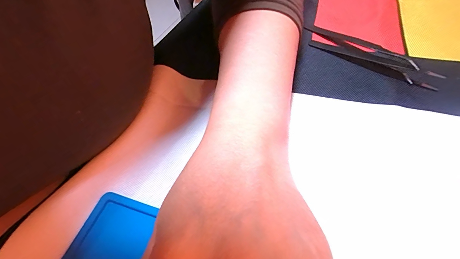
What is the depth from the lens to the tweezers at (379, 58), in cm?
24.5
